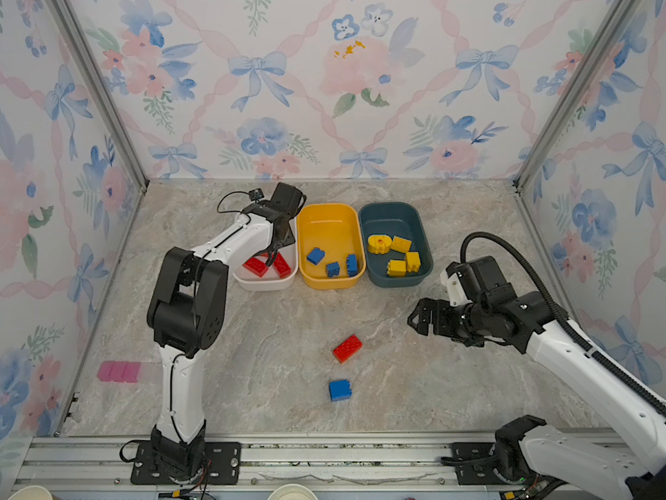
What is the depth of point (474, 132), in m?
1.13
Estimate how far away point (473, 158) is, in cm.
121.1
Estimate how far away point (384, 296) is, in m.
0.99
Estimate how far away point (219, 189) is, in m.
1.21
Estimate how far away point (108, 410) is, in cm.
82.0
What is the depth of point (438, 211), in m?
1.16
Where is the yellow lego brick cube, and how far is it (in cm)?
(395, 267), 101.0 cm
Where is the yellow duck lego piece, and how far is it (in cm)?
(378, 243), 104.5 cm
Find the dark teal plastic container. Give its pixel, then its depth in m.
(405, 220), 1.109 m
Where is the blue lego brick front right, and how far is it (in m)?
(317, 254), 1.048 m
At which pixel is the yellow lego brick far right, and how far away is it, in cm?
(413, 258), 102.0 cm
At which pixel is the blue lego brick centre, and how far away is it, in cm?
(341, 389), 84.3 cm
